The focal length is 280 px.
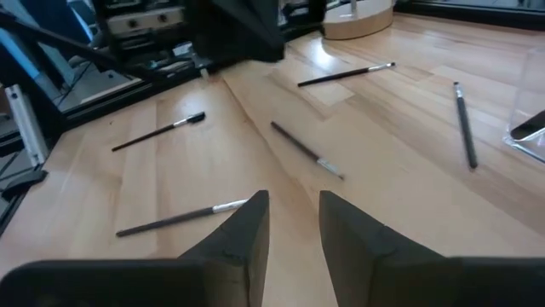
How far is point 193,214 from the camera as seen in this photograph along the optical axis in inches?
10.51

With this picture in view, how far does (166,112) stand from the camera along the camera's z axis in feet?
1.594

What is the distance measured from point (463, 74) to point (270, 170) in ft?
0.864

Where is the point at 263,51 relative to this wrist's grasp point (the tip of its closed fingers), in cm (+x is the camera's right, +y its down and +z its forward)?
(-1.5, -8.1, 5.8)

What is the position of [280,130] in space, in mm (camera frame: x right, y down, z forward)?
(13, -30, 341)

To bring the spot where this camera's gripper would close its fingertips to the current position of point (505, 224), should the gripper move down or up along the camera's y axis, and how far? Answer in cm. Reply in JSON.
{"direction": "down", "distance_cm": 2.8}

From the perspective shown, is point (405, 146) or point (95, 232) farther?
point (95, 232)

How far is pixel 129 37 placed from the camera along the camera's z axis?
19.5 cm

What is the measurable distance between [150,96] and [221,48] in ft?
1.428

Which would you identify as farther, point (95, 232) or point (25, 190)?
point (25, 190)

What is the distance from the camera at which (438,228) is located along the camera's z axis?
0.633ft

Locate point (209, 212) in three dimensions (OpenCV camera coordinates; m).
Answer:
(-0.059, 0.055, 0.264)

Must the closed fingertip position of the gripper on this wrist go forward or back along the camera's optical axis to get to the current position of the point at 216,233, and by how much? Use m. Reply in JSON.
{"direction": "back", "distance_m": 0.040}

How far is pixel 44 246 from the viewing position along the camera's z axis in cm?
29.5

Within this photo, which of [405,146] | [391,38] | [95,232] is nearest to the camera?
[405,146]

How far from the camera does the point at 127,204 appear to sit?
31.3 cm

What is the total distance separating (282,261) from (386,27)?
496 millimetres

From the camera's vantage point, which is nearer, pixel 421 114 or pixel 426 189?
pixel 426 189

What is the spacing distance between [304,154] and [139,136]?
288 mm

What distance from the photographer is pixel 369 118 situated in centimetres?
31.5

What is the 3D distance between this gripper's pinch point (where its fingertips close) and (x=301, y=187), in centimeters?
15.2

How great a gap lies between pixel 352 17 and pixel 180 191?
0.452 meters

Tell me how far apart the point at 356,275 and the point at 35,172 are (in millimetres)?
525

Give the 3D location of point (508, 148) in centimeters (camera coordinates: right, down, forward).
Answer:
(20.0, -0.6, 23.0)

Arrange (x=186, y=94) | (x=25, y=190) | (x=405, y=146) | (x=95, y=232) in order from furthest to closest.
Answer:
(x=186, y=94)
(x=25, y=190)
(x=95, y=232)
(x=405, y=146)

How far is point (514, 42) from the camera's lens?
0.359m

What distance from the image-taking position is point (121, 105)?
0.565 metres
